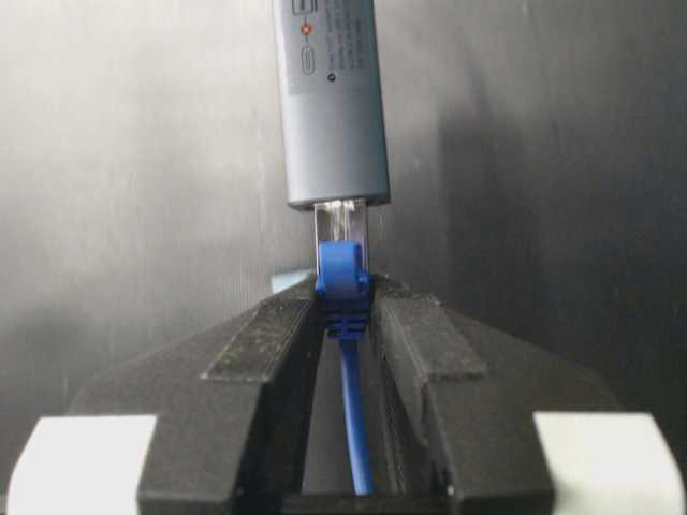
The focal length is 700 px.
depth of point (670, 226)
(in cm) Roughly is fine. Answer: 22 cm
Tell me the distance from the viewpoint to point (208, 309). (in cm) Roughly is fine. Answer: 24 cm
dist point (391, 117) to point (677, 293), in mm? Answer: 111 mm
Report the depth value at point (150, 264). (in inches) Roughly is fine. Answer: 10 in
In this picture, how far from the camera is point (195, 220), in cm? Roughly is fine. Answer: 25 cm
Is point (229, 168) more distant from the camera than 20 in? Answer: No
